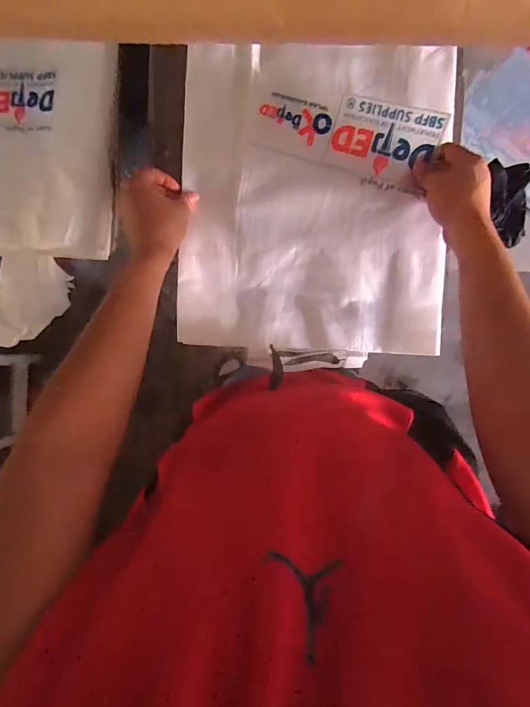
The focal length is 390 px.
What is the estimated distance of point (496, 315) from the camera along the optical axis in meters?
0.376

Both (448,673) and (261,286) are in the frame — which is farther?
(261,286)

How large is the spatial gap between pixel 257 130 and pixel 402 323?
0.315 meters

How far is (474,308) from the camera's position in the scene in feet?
1.297

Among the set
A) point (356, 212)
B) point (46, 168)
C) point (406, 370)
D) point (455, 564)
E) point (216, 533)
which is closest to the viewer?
point (455, 564)

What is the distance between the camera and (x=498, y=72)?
598 mm

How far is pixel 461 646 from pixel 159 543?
0.536ft

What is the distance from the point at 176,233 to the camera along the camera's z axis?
457 millimetres

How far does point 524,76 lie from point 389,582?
2.426 feet

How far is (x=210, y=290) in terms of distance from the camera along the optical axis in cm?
52.6

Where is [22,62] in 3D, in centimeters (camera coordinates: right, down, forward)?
(-35.8, -43.0, 57.7)

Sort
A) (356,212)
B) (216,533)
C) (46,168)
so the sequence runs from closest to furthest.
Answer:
(216,533), (356,212), (46,168)

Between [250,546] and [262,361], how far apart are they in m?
0.319

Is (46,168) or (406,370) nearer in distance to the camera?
(46,168)

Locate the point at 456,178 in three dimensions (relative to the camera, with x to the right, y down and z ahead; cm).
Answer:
(21.4, -19.5, 43.6)

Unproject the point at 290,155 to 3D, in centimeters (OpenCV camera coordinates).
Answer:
(3.3, -25.6, 50.6)

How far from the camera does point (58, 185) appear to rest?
1.811 feet

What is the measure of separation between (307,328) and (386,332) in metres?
0.104

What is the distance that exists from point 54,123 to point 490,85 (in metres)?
0.663

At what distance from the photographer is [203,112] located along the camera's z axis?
508 mm

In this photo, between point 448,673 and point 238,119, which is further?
point 238,119

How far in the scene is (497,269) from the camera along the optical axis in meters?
0.381

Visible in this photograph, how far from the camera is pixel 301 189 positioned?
50.5 cm
